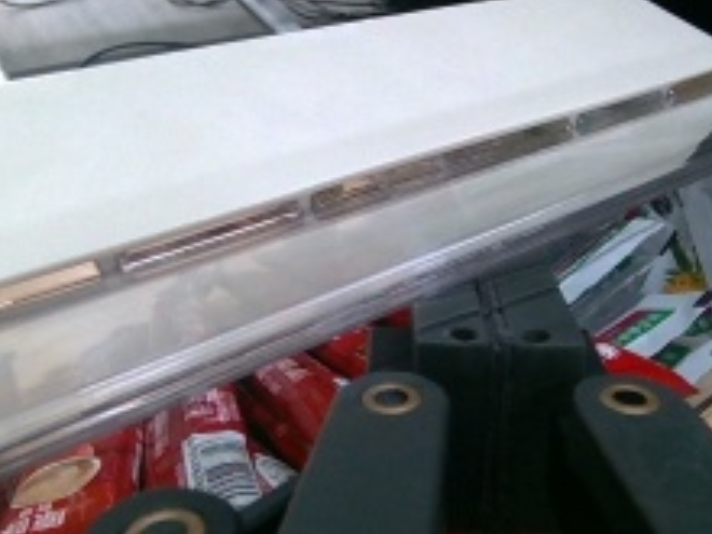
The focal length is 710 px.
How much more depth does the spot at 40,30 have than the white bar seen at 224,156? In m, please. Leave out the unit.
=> 1.751
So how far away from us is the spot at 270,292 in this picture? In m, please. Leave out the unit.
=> 0.116
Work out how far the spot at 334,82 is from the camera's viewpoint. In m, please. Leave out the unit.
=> 0.192
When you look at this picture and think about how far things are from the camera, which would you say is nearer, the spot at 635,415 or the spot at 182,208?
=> spot at 635,415
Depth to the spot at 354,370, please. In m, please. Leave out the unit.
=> 0.163
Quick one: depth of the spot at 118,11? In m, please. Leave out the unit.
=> 2.044
